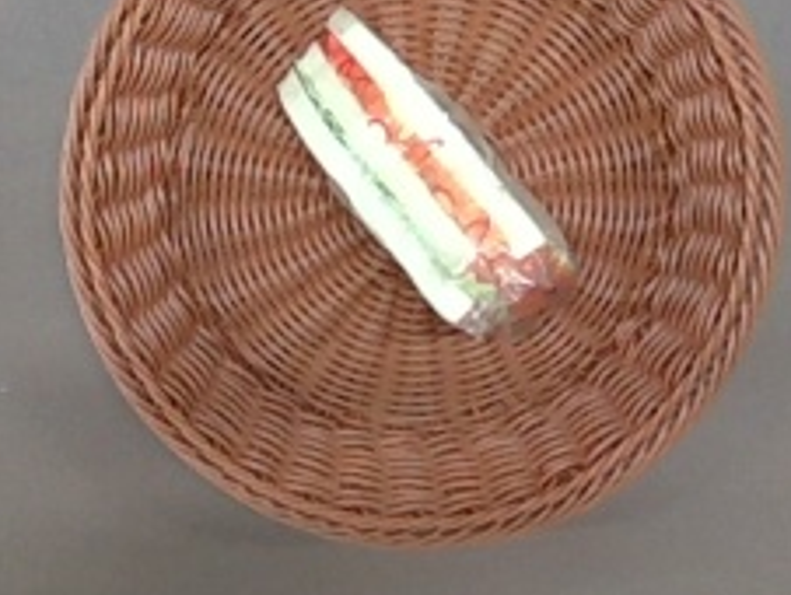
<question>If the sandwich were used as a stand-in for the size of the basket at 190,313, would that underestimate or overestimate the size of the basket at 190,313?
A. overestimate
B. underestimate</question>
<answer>B</answer>
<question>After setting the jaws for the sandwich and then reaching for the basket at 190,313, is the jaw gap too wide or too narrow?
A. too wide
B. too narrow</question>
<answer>B</answer>
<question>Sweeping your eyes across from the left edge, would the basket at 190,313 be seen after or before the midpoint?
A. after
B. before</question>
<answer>B</answer>
